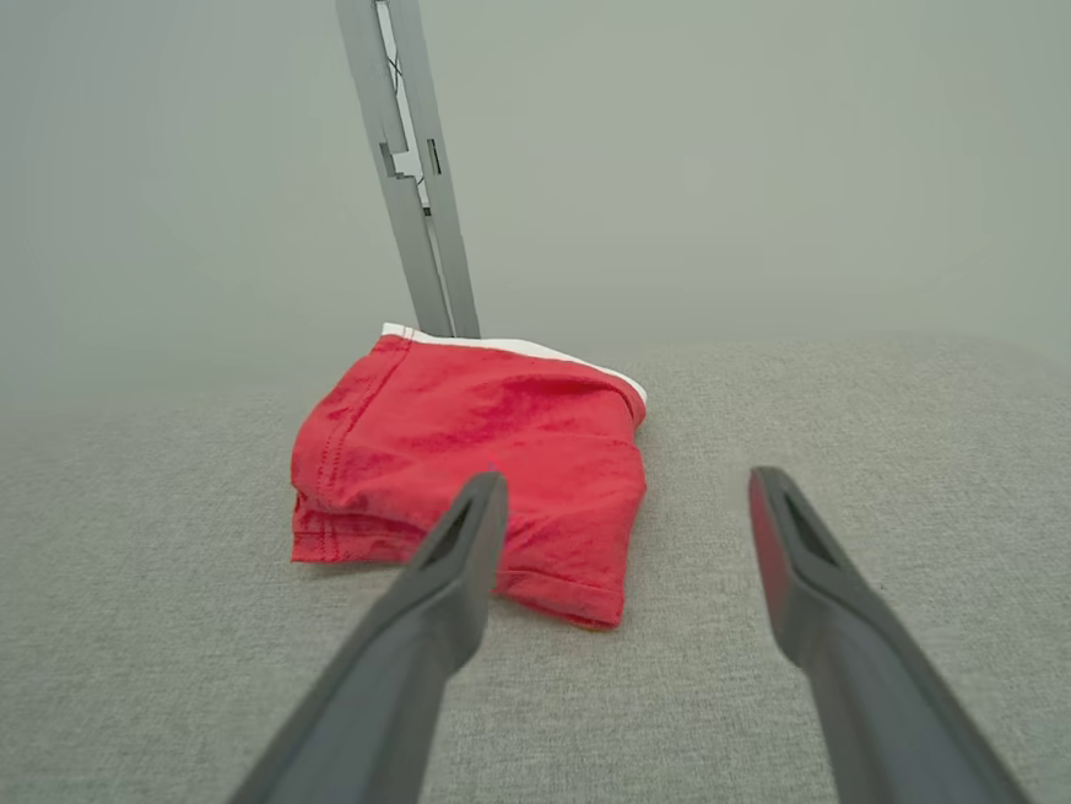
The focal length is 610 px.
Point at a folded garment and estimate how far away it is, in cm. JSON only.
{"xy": [471, 416], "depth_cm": 29.8}
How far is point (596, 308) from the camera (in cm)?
75.2
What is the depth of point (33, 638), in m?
0.249
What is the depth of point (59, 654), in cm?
24.1
